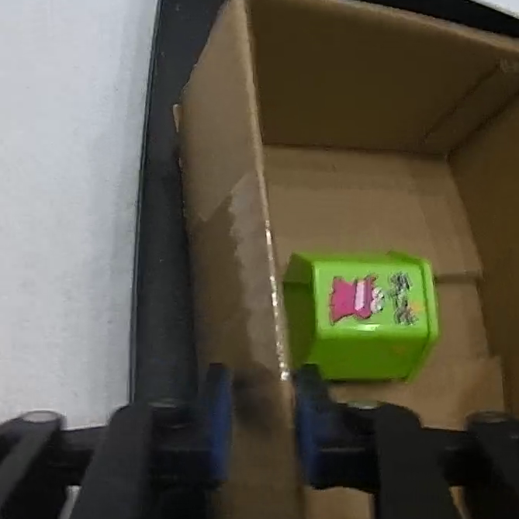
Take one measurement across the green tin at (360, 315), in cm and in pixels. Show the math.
True span ≈ 4.8 cm
Opposite edges: (360, 254), (360, 382)
Span in the image = 382 − 254 = 128 px
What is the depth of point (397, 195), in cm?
27.0
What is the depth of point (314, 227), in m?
0.25
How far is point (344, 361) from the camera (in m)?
0.20
